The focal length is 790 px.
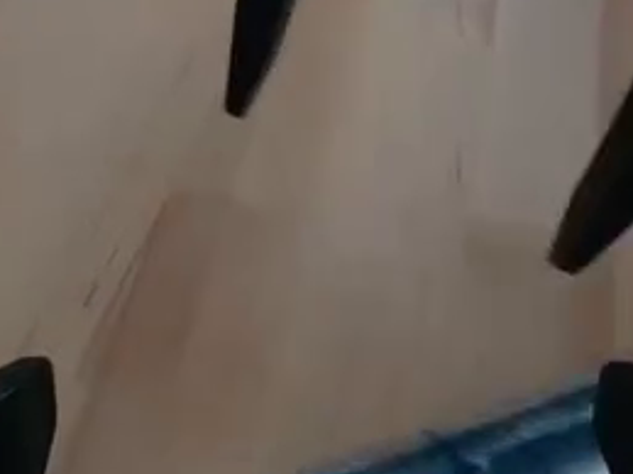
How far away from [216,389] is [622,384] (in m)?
0.126

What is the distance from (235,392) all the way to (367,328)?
0.142 ft

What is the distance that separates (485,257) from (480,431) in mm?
87

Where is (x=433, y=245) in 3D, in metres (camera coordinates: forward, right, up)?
(0.251, 0.036, -0.003)

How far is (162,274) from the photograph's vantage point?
22.9 cm

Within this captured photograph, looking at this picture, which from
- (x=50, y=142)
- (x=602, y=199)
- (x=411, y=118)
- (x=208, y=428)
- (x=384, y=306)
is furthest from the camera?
(x=411, y=118)

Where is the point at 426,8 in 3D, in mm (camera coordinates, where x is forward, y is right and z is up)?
(327, 44, 92)

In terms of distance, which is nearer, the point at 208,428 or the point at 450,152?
the point at 208,428

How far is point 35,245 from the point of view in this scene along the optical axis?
0.754 feet

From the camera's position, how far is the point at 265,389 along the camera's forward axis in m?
0.212

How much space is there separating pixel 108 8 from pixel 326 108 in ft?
0.311

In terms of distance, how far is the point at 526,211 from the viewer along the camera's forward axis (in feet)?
0.871

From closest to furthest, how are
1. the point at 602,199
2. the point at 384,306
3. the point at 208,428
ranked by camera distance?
1. the point at 602,199
2. the point at 208,428
3. the point at 384,306

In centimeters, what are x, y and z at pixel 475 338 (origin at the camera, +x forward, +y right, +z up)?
(23.2, 4.5, -2.9)

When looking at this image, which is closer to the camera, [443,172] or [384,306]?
[384,306]

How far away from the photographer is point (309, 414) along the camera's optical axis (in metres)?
0.209

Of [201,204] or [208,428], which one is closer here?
[208,428]

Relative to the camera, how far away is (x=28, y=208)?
238 mm

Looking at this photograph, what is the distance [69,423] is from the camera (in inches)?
7.77

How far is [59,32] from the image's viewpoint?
0.949 feet

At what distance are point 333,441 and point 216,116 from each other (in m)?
0.123

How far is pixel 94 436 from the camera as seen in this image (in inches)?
7.73

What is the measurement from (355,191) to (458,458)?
116 mm
